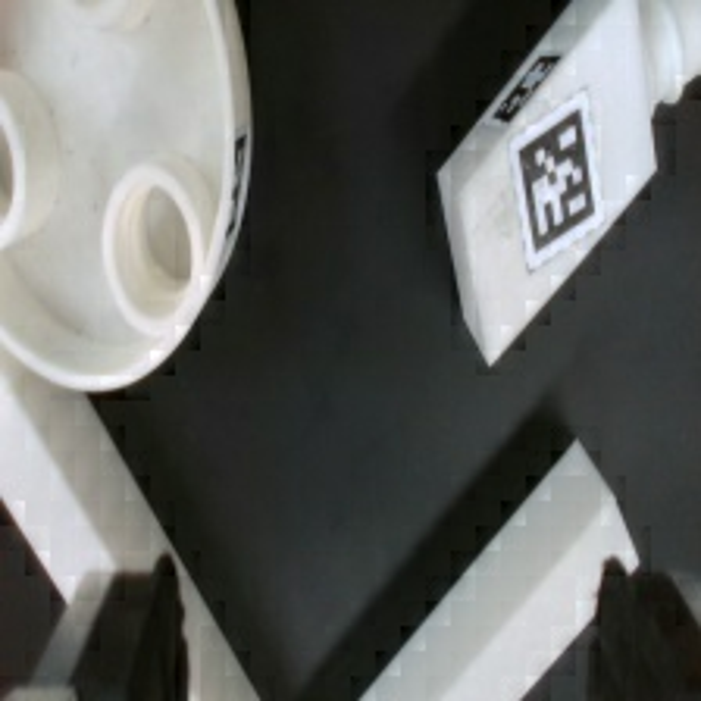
Prompt: Camera-wise, point column 158, row 158 or point column 267, row 399, which is closer?
Response: point column 158, row 158

Prompt: Point column 677, row 186 is less than 400 mm from camera, true? Reply YES or NO.
Response: YES

Prompt: Guess how far point column 492, row 611 is from the lens. Measure in mm. Leave out the unit.
Response: 197

Prompt: What's the depth of point column 427, row 414 in this frame? Measure in mm. Leave out the unit.
Response: 207

Prompt: For this image, determine the depth of point column 377, row 333. Measure in mm. Leave out the unit.
Response: 200

